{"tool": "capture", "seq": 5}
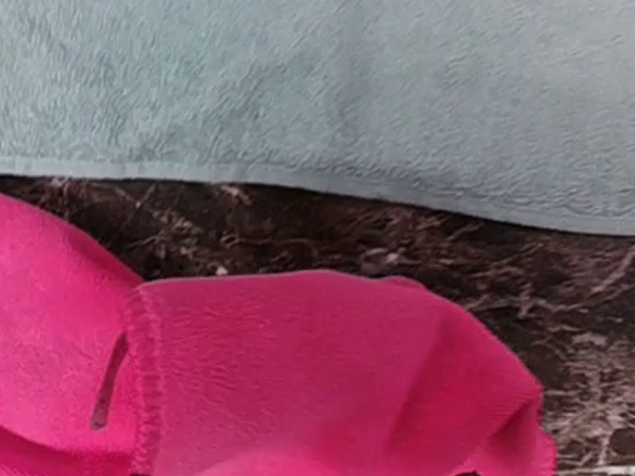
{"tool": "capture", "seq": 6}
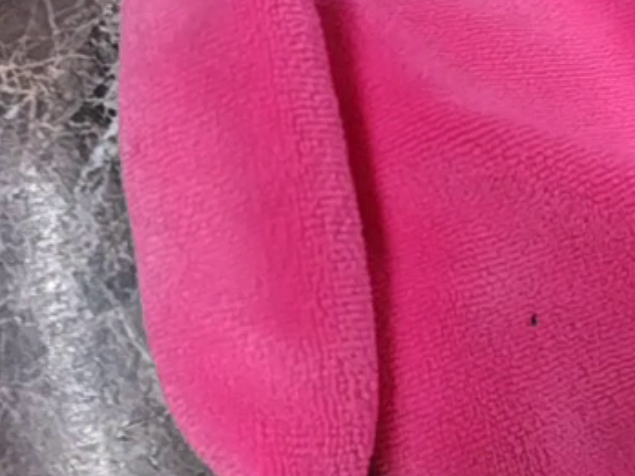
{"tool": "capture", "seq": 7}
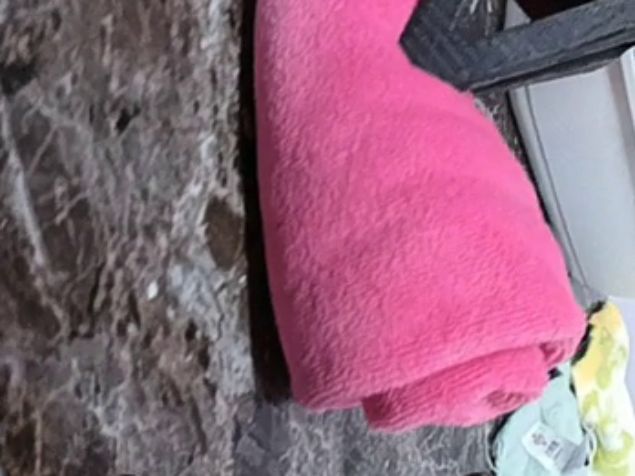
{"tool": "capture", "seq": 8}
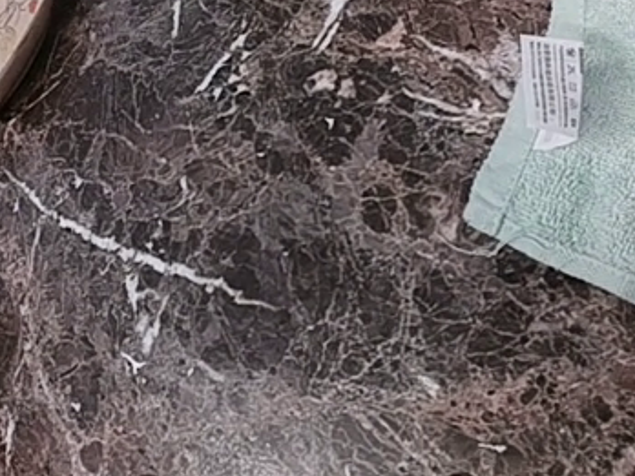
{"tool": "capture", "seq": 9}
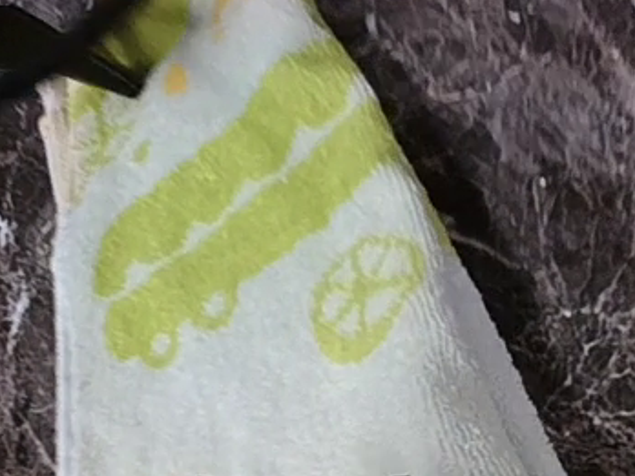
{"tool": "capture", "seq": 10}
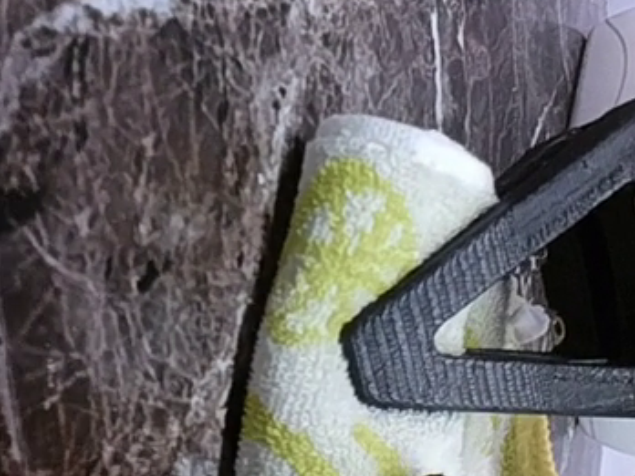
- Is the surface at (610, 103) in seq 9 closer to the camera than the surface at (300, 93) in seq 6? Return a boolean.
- false
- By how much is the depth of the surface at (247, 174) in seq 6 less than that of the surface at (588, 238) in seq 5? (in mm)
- 138 mm
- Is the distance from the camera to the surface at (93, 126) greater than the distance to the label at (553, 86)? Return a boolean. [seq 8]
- true
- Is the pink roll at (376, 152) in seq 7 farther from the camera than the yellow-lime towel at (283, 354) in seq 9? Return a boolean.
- false
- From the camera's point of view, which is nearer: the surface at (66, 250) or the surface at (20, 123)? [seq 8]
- the surface at (66, 250)
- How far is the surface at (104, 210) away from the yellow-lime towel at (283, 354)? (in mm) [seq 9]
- ~84 mm
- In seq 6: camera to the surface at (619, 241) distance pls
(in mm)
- ~100 mm
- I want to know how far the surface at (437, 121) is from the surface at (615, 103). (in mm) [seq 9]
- ~49 mm
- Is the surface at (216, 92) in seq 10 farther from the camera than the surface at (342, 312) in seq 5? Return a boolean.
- false
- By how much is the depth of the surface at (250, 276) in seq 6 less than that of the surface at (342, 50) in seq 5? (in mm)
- 136 mm
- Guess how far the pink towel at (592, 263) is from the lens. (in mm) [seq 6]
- ~101 mm
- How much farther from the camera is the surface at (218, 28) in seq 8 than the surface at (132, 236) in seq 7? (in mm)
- 197 mm
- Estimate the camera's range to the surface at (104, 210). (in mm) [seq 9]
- ~197 mm
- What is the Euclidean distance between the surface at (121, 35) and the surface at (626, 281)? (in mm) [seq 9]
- ~183 mm
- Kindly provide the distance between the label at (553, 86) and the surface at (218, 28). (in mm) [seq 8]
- ~208 mm
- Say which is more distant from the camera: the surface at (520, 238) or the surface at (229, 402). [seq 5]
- the surface at (520, 238)
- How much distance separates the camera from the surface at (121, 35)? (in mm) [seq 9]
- ~211 mm
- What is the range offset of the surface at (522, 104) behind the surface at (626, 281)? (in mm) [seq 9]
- ~25 mm
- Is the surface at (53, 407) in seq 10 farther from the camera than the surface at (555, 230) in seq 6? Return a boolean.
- false
